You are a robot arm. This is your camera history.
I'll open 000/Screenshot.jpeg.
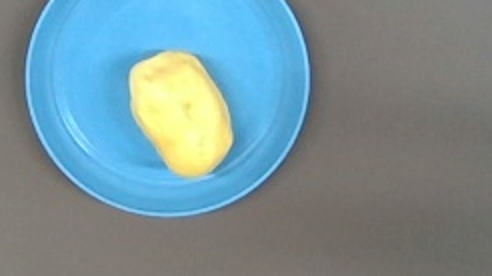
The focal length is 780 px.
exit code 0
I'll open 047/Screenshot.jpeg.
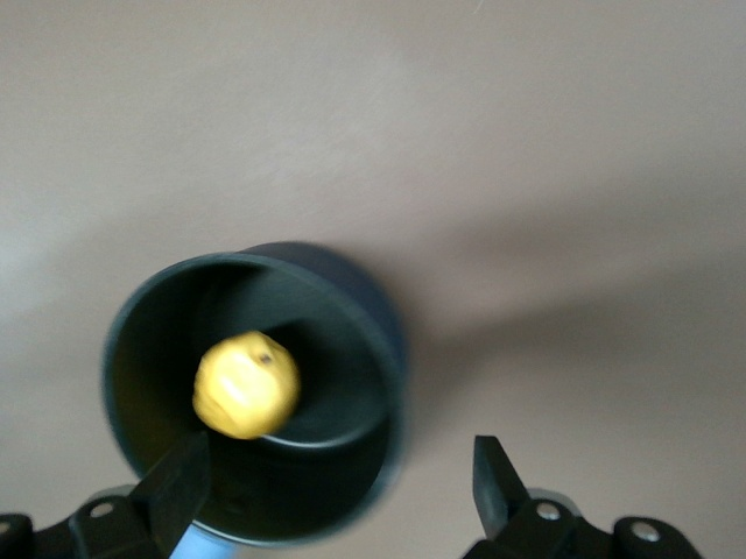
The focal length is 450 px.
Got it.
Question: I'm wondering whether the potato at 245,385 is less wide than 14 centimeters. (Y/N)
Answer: Y

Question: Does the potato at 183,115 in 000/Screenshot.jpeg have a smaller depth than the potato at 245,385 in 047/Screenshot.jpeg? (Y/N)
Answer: N

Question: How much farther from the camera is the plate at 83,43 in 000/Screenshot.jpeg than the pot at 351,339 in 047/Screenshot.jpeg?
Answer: 24 centimeters

